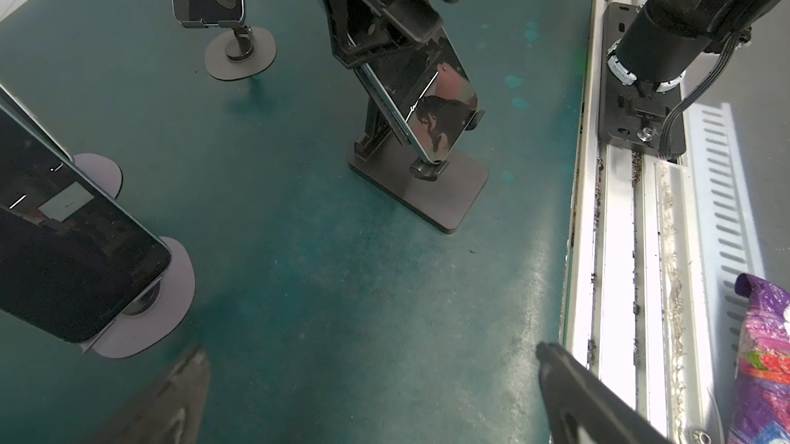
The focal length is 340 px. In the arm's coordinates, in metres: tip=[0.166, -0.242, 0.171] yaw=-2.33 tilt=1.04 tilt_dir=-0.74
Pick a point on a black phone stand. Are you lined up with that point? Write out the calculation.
Black phone stand: at (440, 194)
Where the gripper would land, going straight down: (381, 389)
Offset right in the image ≈ 0.054 m
Offset up in the image ≈ 0.135 m
Image right, in the arm's axes = (cos(yaw), sin(yaw)) = (cos(-2.33), sin(-2.33)) = (-0.688, -0.725)
Image up, in the arm's axes = (-sin(yaw), cos(yaw)) = (0.725, -0.688)
Move = offset right × image right + offset up × image up = 0.054 × (-0.688, -0.725) + 0.135 × (0.725, -0.688) = (0.061, -0.132) m
Target = tip + move = (0.166, -0.242) + (0.061, -0.132) = (0.227, -0.374) m
Length of the move = √(0.061² + (-0.132)²) = 0.145 m
Lined up (within 0.02 m)? 0.145 ≥ 0.02, so no
